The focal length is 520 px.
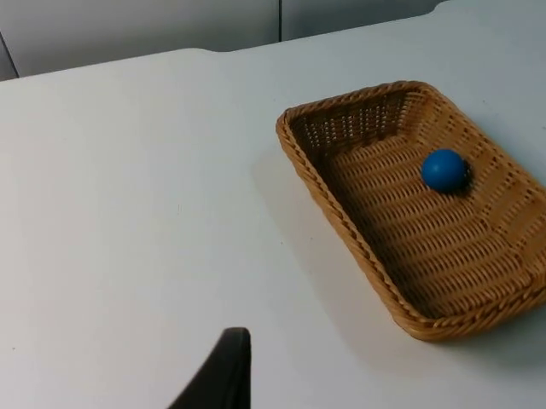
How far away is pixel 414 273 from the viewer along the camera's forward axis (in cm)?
48.3

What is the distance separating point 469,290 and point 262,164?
25.8 cm

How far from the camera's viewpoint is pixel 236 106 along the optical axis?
0.67m

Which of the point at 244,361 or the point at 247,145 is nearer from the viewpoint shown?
the point at 244,361

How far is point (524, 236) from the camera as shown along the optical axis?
1.609ft

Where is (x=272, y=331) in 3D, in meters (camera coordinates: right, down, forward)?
(-0.003, 0.101, 0.452)

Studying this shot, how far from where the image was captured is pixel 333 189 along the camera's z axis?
1.825 ft

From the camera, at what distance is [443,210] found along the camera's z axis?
1.749 ft

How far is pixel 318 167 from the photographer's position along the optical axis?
57.9cm

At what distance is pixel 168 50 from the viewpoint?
80.4 cm

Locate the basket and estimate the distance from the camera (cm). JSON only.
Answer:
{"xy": [419, 210], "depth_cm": 53.4}

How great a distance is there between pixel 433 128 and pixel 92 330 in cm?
40.6

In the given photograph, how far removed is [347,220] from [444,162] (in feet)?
0.46

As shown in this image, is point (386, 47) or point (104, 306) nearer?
point (104, 306)

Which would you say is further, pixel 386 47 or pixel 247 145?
pixel 386 47

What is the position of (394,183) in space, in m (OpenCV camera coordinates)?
(0.127, -0.032, 0.560)

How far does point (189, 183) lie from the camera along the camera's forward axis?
0.57 meters

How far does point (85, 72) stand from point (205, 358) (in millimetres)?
467
